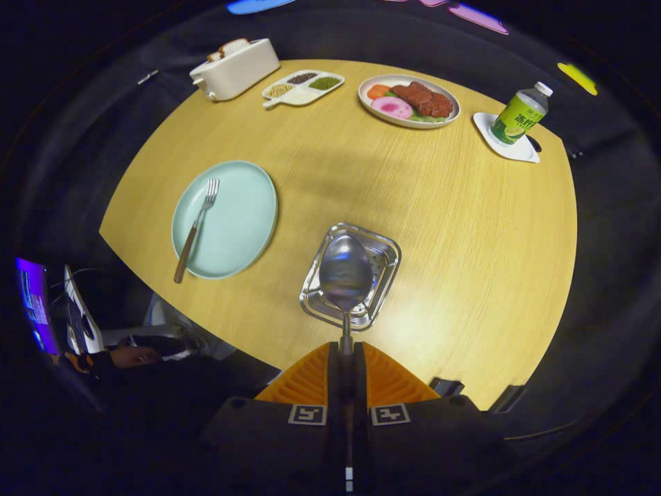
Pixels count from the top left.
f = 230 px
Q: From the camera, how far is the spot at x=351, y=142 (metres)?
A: 0.336
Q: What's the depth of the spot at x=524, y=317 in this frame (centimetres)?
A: 23.8
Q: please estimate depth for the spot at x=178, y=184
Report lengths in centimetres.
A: 38.1
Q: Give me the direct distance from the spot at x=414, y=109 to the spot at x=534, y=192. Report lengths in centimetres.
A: 28.2
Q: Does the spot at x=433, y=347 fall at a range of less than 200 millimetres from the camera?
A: no
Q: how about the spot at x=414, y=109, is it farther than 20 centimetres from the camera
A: yes
